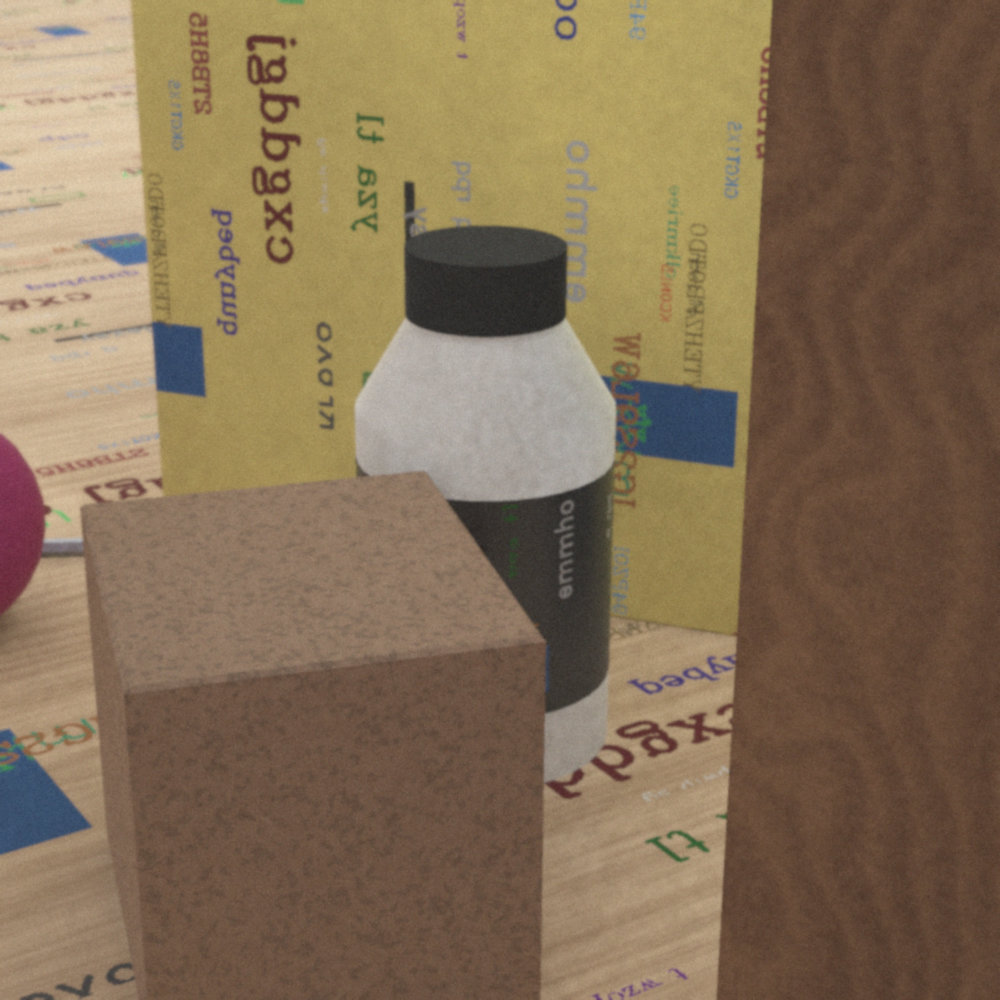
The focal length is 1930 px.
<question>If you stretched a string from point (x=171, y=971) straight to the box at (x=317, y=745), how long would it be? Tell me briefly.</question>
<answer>That's roughly 41 millimetres.</answer>
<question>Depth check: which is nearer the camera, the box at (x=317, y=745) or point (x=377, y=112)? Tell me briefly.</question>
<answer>The box at (x=317, y=745), I think.</answer>
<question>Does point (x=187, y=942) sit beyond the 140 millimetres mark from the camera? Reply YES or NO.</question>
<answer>YES</answer>
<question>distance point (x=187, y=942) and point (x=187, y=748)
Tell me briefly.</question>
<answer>Just about 32 millimetres.</answer>
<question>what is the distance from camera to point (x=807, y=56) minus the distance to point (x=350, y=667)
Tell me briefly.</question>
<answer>Looks like -90 millimetres.</answer>
